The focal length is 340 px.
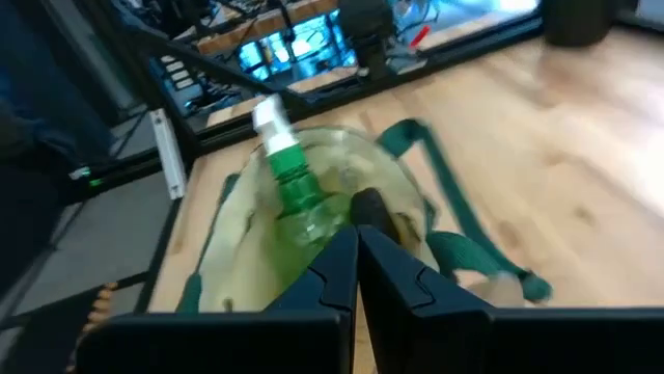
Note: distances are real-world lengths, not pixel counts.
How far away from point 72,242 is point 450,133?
2595 mm

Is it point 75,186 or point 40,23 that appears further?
point 40,23

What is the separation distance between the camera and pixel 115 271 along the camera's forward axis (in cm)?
181.1

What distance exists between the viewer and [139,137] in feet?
11.000

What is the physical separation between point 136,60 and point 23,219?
2480 millimetres

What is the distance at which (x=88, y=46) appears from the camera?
3.343 meters

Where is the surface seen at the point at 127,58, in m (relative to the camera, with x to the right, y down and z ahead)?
(-0.304, -0.188, 0.499)

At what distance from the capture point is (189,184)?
55.7 centimetres

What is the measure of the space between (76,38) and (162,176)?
12.028ft

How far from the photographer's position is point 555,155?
36.4cm

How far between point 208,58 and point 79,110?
337.2cm

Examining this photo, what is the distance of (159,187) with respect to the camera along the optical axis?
58.1 cm

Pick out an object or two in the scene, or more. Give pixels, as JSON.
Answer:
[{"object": "green-and-white spray bottle", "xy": [289, 170]}]

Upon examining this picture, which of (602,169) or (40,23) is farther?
(40,23)

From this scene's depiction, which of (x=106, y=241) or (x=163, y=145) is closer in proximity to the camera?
(x=163, y=145)

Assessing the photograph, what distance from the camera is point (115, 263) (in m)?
1.870

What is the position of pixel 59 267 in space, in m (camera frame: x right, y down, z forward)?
(-1.638, 0.498, 2.019)

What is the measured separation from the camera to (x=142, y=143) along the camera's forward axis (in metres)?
3.197
